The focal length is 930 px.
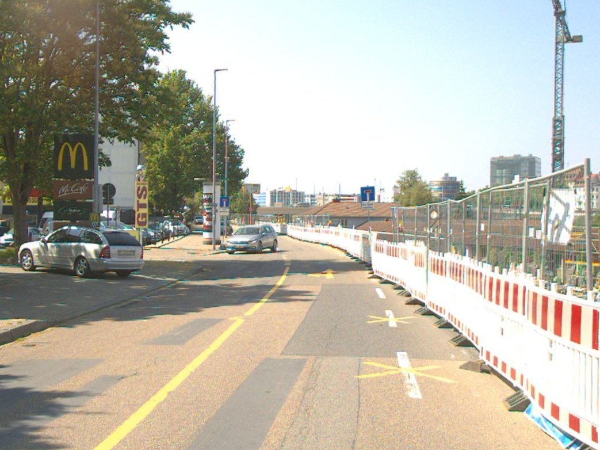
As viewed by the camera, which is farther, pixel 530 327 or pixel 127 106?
pixel 127 106

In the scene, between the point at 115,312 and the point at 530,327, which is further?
the point at 115,312

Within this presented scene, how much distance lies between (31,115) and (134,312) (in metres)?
15.4

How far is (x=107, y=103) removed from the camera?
111ft

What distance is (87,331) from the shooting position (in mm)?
14070

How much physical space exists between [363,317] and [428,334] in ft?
8.38

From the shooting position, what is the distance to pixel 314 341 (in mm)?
12269

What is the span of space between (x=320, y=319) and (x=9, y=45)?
69.0 feet

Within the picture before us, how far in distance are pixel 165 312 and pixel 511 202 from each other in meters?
7.60

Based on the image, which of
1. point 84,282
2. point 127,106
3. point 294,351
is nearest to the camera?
point 294,351

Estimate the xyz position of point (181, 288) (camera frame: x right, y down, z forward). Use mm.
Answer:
(-3109, 1592, 24207)

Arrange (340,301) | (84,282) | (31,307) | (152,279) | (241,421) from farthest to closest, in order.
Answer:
(152,279) → (84,282) → (340,301) → (31,307) → (241,421)

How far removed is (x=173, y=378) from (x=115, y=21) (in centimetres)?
2607

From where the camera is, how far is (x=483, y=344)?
10861 millimetres

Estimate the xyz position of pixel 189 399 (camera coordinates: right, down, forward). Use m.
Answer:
(-0.99, 1.50, 8.31)

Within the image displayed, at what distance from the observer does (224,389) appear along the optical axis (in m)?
8.78

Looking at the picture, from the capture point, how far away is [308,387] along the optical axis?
8860mm

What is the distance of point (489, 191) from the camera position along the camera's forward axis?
44.1 ft

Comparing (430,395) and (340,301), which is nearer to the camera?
(430,395)

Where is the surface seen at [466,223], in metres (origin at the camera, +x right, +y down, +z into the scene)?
(2.73, -0.03, 15.55)

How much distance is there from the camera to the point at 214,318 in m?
15.8

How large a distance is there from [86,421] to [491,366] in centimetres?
459

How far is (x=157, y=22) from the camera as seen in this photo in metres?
34.5
